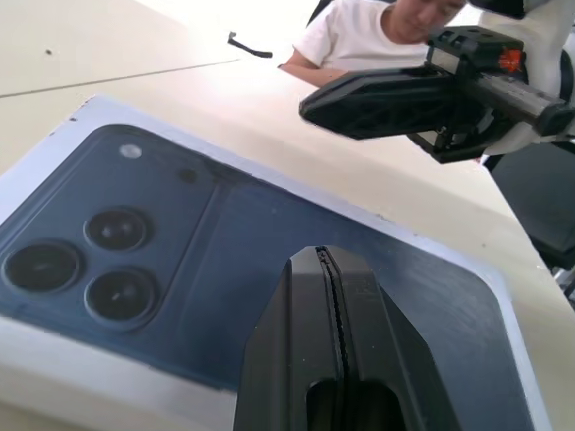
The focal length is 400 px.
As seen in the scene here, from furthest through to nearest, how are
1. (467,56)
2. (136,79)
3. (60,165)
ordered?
(136,79), (467,56), (60,165)

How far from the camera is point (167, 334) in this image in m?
0.10

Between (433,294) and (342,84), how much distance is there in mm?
100

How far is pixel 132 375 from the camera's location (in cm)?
9.3

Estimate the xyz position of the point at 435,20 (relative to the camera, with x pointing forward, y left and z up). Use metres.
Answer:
(0.883, -0.331, 0.437)

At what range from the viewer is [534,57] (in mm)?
186

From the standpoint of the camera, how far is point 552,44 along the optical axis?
182mm

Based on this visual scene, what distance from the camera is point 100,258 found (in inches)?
4.11

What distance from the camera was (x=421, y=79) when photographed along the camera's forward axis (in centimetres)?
17.9

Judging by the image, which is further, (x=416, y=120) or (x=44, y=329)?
(x=416, y=120)

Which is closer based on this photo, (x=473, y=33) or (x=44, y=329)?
(x=44, y=329)

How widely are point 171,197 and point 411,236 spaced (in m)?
0.13

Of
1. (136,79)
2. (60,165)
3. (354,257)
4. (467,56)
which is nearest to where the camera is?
(354,257)

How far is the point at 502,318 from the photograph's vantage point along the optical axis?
0.17 metres

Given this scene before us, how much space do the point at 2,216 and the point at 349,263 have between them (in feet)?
0.29

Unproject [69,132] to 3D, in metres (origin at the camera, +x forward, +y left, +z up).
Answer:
(0.137, 0.077, 0.029)

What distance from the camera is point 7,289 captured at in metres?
0.09

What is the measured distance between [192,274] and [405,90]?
0.409ft

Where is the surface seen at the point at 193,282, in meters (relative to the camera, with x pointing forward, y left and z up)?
(0.111, 0.027, -0.019)

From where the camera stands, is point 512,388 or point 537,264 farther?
point 537,264

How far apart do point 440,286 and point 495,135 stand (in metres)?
0.09

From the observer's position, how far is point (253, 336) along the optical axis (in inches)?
2.66

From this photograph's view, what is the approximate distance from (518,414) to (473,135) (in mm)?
128
